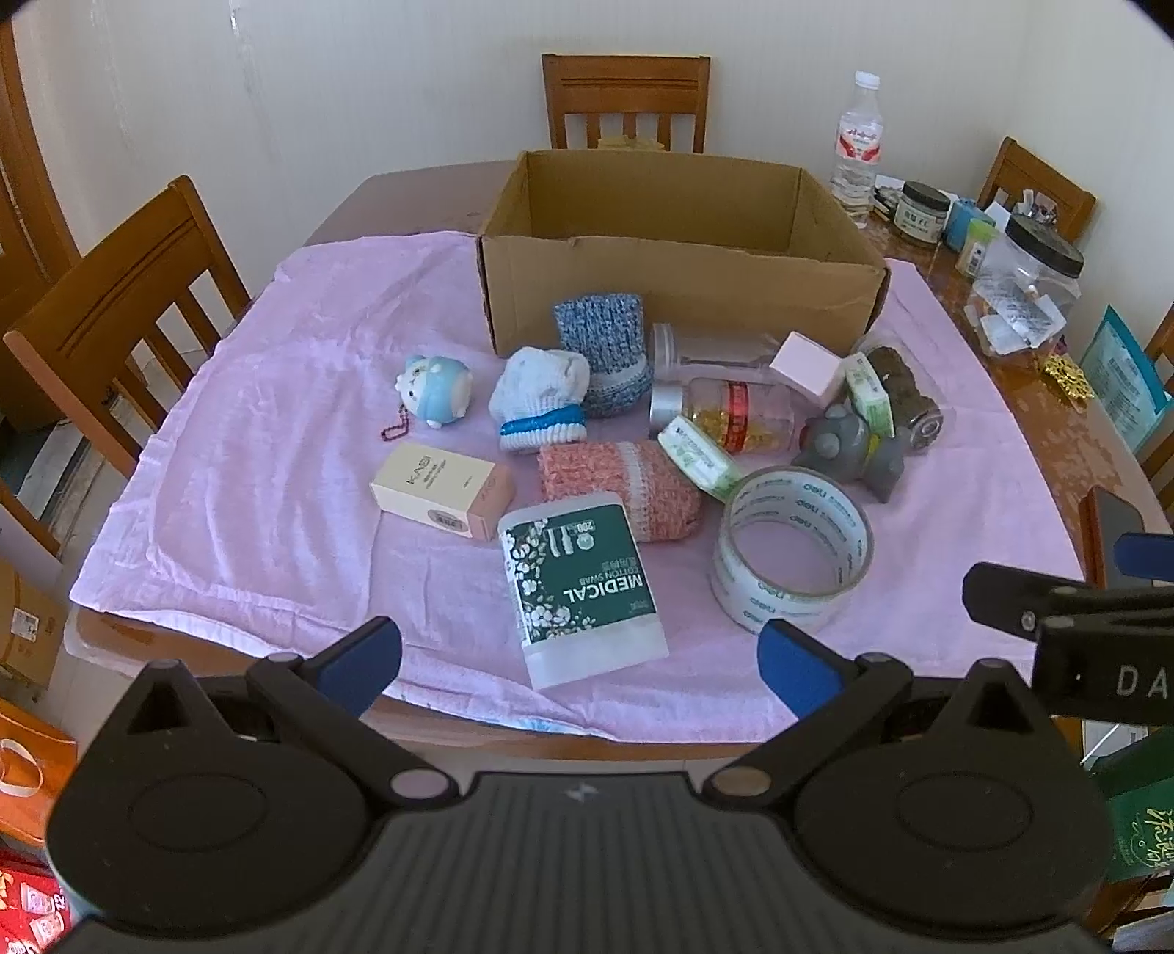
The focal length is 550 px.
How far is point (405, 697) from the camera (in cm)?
24.7
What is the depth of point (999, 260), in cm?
40.4
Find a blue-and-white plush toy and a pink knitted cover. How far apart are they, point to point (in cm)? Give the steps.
Blue-and-white plush toy: at (434, 389), depth ~ 33.8 cm
Pink knitted cover: at (662, 505), depth ~ 28.8 cm
Difference across the image ~ 15.5 cm
Depth difference = 33.8 - 28.8 = 5.0 cm
Distance = sqrt(difference across the image**2 + depth difference**2) = sqrt(15.5**2 + 5.0**2) = 16.3 cm
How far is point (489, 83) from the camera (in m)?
0.999
